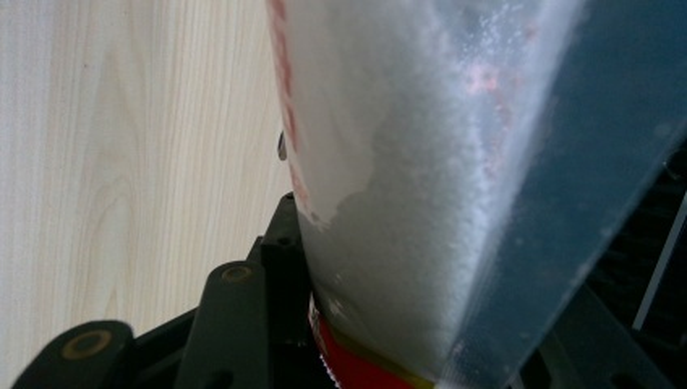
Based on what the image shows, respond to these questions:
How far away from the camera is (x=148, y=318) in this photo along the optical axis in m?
0.287

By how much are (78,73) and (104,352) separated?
0.190 meters

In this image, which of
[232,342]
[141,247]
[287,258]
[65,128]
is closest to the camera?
[232,342]

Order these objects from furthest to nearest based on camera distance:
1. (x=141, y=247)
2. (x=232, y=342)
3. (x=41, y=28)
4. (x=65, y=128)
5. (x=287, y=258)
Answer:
(x=141, y=247) > (x=65, y=128) > (x=41, y=28) > (x=287, y=258) > (x=232, y=342)

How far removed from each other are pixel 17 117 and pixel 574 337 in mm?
229

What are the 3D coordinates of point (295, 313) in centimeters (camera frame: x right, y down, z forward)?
(-1.1, 2.7, 8.0)

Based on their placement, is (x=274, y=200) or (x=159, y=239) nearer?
(x=159, y=239)

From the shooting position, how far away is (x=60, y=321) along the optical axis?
0.212 metres

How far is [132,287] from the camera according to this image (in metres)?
0.261

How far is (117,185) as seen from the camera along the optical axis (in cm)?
22.9

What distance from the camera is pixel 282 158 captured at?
1.541 feet

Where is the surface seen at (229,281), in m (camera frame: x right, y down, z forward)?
(-0.023, 0.017, 0.070)

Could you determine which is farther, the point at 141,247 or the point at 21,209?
the point at 141,247

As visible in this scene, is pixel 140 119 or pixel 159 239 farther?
pixel 159 239

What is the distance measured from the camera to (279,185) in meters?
0.482

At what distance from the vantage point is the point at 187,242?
31.4 cm

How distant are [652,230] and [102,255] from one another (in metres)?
2.240

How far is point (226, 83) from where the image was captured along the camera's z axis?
0.315 metres

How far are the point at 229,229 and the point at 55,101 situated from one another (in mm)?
218

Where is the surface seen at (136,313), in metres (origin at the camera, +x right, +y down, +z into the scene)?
(-0.160, 0.093, 0.272)

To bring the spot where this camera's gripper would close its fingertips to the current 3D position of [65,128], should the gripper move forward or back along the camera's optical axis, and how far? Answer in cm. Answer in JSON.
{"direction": "forward", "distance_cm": 7.6}

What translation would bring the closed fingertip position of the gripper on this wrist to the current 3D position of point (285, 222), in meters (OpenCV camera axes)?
(-0.024, 0.001, -0.020)

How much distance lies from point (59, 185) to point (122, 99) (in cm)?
6.2

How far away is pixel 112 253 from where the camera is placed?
0.237m

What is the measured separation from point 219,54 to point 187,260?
18.4 centimetres

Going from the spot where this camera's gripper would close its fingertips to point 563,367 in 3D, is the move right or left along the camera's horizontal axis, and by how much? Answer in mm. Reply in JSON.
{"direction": "right", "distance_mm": 25}

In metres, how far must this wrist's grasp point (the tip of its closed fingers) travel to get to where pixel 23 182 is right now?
0.180
